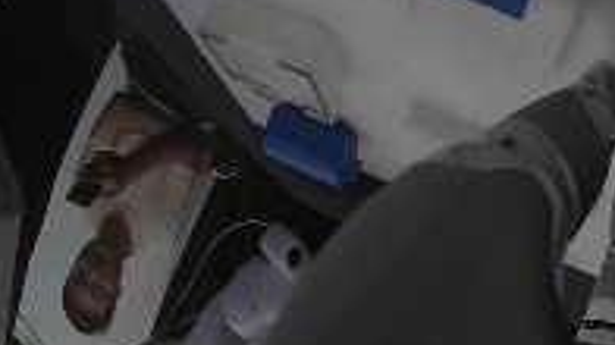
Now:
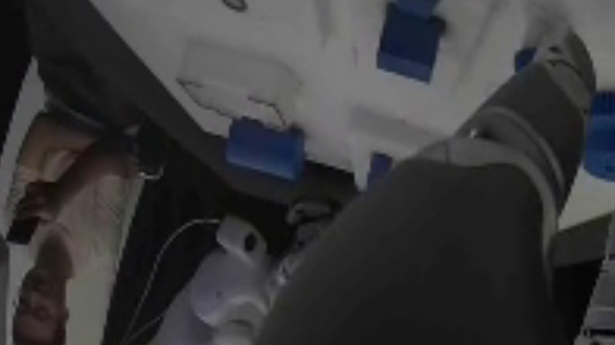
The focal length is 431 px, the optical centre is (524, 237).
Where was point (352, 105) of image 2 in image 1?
[411, 94]
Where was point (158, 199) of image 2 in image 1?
[225, 199]
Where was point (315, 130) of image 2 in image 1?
[366, 128]
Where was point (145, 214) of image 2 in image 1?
[214, 212]
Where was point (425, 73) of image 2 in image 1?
[515, 6]
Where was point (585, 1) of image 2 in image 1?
out of view
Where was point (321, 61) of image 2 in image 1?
[373, 18]
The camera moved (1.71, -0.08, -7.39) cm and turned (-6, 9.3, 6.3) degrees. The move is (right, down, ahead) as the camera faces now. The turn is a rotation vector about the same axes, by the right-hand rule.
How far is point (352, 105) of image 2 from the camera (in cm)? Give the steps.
In image 1: (411, 94)
Lens distortion: too large to triangulate
Depth by eye ≈ 26.0 cm
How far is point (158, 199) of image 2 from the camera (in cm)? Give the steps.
In image 1: (225, 199)
Lens distortion: too large to triangulate
Depth by eye ≈ 131.6 cm
